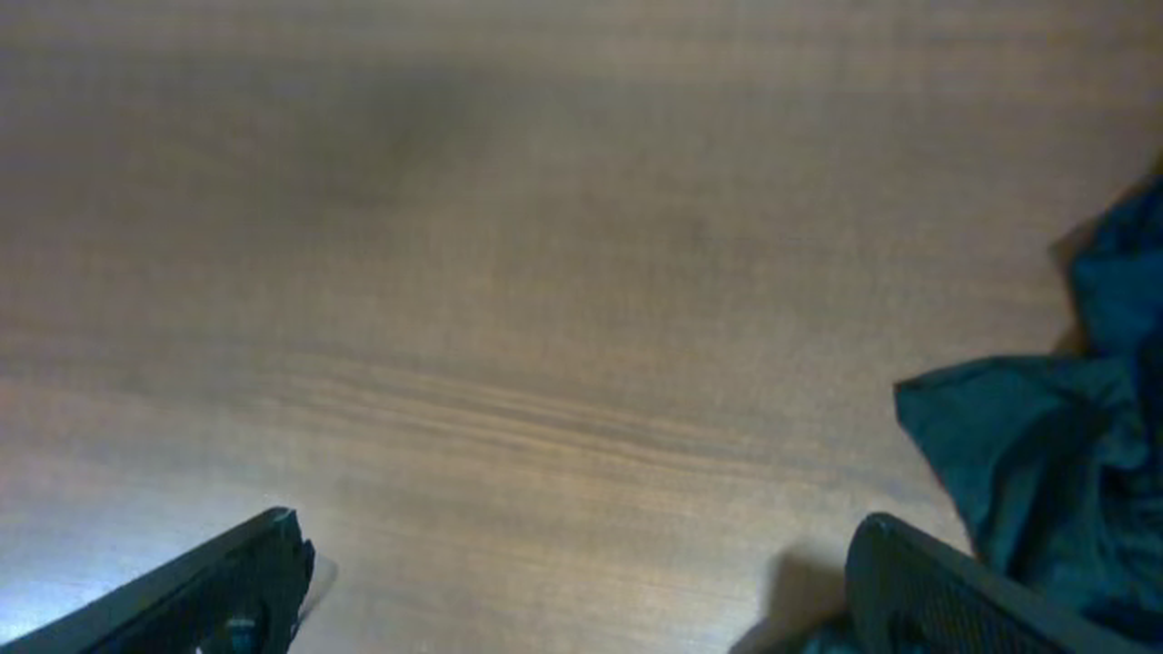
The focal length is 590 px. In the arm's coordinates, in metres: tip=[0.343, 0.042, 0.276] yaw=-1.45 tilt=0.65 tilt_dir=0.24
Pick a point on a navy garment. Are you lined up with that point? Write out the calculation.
Navy garment: at (1036, 427)
Spot straight below the gripper: (618, 478)
Offset right in the image ≈ 0.248 m
Offset up in the image ≈ 0.031 m
Image right, in the arm's axes = (cos(yaw), sin(yaw)) = (cos(-1.45), sin(-1.45)) = (0.121, -0.993)
Image up, in the arm's axes = (-sin(yaw), cos(yaw)) = (0.993, 0.121)
Move = offset right × image right + offset up × image up = 0.248 × (0.121, -0.993) + 0.031 × (0.993, 0.121) = (0.061, -0.243) m
Goal = tip + move = (0.343, 0.042) + (0.061, -0.243) = (0.404, -0.201) m
Distance to move = √(0.061² + (-0.243)²) = 0.251 m
Lined up (within 0.02 m)? 0.251 ≥ 0.02, so no
